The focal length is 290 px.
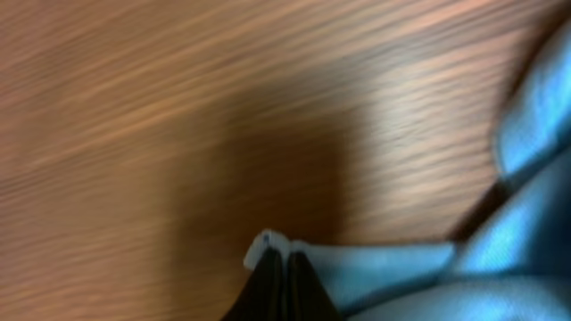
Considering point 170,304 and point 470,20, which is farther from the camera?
point 170,304

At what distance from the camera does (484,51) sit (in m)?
0.089

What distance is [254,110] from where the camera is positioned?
0.102 metres

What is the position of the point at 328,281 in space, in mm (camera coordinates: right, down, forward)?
(14, 39, 93)

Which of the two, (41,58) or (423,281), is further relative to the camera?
(41,58)

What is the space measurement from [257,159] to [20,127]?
0.102 m

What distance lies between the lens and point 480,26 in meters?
0.089

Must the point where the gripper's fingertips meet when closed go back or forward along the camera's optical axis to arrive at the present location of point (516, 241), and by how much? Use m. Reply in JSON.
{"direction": "back", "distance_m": 0.019}

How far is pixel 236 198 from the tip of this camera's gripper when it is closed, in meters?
0.028

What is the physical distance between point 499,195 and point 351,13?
0.075 m

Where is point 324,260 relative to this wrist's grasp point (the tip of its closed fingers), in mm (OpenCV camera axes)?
(14, 0, 2)

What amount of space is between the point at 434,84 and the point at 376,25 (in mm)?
27

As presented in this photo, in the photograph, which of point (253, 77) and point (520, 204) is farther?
point (253, 77)

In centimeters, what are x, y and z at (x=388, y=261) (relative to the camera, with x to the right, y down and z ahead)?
(3.1, 3.1, 8.9)

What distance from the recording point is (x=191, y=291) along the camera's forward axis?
0.111 meters

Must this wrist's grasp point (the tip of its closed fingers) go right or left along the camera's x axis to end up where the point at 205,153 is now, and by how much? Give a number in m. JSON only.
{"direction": "left", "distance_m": 0.029}

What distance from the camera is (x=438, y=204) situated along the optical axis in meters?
0.094

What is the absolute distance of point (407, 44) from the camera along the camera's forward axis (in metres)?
0.092

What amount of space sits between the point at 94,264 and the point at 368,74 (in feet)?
0.423

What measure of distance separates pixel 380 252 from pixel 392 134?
39 mm

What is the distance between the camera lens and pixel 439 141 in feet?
0.305

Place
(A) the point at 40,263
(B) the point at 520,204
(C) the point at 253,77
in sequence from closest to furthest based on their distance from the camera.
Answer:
(B) the point at 520,204, (C) the point at 253,77, (A) the point at 40,263

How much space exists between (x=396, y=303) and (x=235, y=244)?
5.7 cm

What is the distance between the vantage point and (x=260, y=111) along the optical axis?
10.2 centimetres

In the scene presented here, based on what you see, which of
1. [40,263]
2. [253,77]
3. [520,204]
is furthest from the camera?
[40,263]

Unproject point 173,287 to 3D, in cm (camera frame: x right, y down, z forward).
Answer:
(-4.4, 4.9, 11.2)

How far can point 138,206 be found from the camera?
0.368 feet
